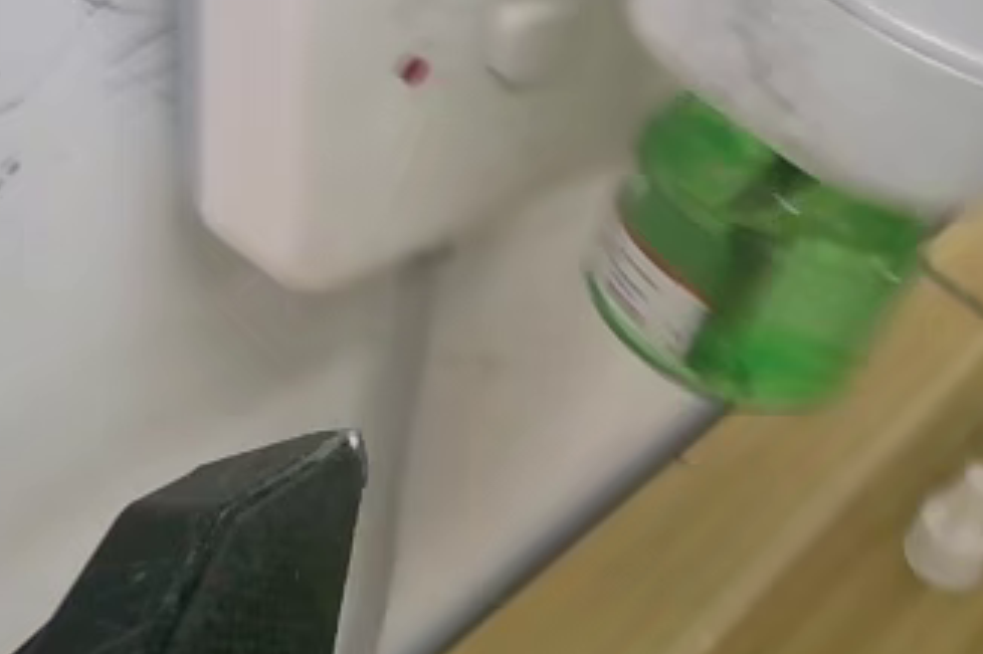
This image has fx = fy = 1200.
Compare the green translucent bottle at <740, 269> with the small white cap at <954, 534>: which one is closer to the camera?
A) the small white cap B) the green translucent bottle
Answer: B)
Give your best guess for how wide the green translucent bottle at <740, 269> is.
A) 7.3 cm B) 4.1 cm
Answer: B)
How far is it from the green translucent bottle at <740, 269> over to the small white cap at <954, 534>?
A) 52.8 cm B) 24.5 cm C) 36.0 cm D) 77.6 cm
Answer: B)
